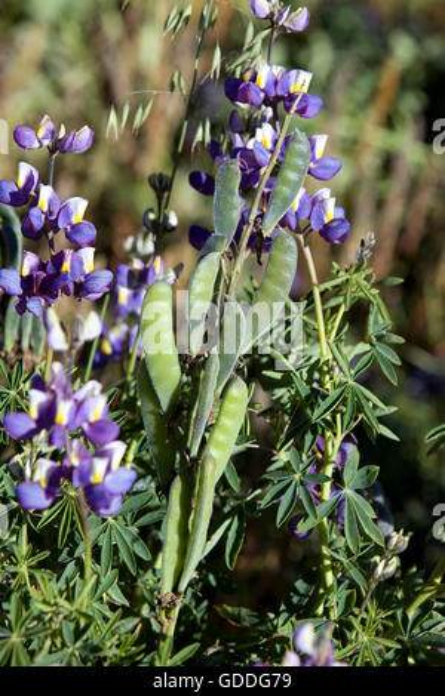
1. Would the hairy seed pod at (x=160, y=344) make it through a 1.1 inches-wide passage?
yes
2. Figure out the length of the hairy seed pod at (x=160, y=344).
2.5 inches
